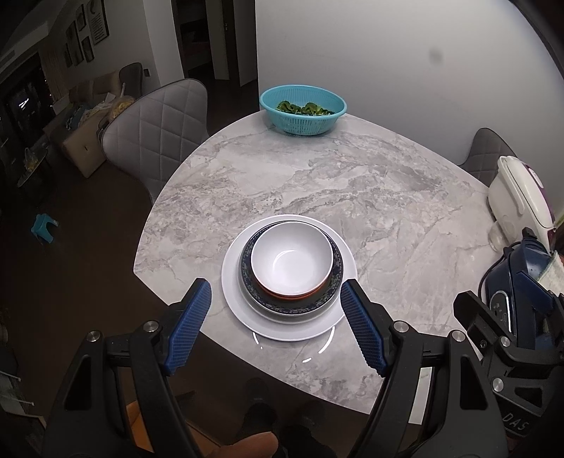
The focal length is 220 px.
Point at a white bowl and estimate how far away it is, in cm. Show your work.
Pixel: (292, 260)
Edges: (256, 278), (327, 239)
Size in pixels = √((327 − 256)² + (278 − 239)²) = 81 px
Actual size ≈ 11.1 cm
Depth = focal length × actual size / size in pixels = 220 × 11.1 / 81 = 30.1 cm
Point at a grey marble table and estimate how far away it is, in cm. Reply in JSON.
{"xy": [353, 183], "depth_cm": 48.3}
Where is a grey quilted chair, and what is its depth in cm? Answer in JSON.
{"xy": [159, 134], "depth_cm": 65.1}
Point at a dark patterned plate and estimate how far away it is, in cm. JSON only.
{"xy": [324, 299], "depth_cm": 28.0}
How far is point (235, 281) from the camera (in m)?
0.333
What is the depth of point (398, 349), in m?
0.063
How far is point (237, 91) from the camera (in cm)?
239.4
